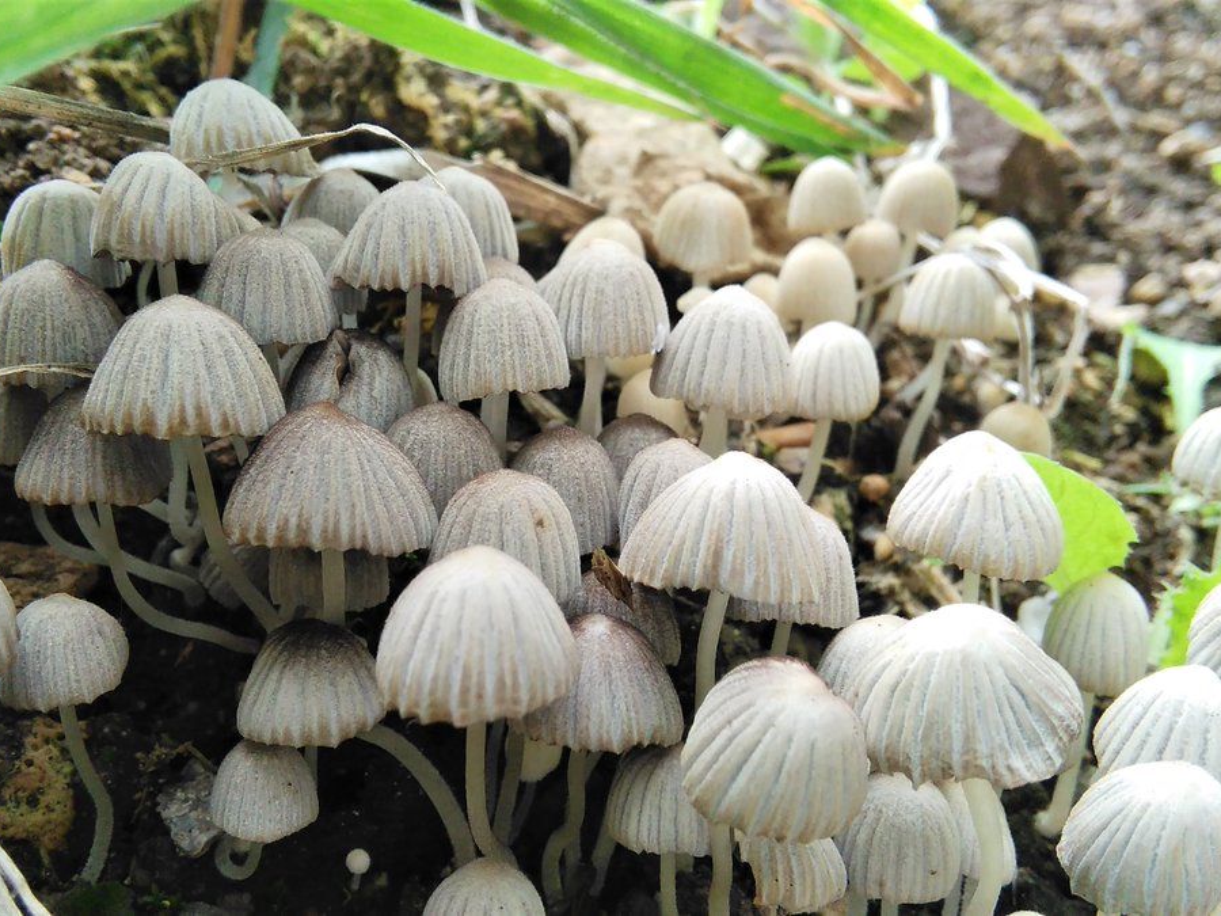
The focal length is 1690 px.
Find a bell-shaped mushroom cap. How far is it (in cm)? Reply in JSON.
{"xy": [967, 702], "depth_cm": 8.4}
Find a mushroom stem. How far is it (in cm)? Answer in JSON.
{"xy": [923, 407], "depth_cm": 13.3}
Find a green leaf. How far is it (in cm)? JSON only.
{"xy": [1083, 524], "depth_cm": 11.3}
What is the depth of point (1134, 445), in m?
0.146
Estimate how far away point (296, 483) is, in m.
0.089
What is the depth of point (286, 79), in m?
0.139
